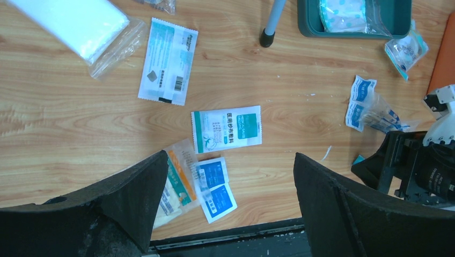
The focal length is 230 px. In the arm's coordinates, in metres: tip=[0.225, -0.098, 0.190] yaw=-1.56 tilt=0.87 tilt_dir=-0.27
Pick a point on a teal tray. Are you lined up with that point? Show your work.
Teal tray: at (312, 24)
Where the gripper would land if lowered straight down: (188, 134)
Error right in the picture ≈ 0.191 m
Error up in the picture ≈ 0.171 m
Picture right, in the arm's axes = (cos(yaw), sin(yaw)) = (cos(-1.56), sin(-1.56)) = (0.011, -1.000)
Picture up, in the arm's axes = (-sin(yaw), cos(yaw)) = (1.000, 0.011)
Move = error right × picture right + error up × picture up = 0.191 × (0.011, -1.000) + 0.171 × (1.000, 0.011) = (0.173, -0.189) m
Target = tip + move = (0.225, -0.098) + (0.173, -0.189) = (0.398, -0.287) m
Distance to move = √(0.173² + (-0.189)²) = 0.256 m
Lined up (within 0.02 m)? 0.256 ≥ 0.02, so no
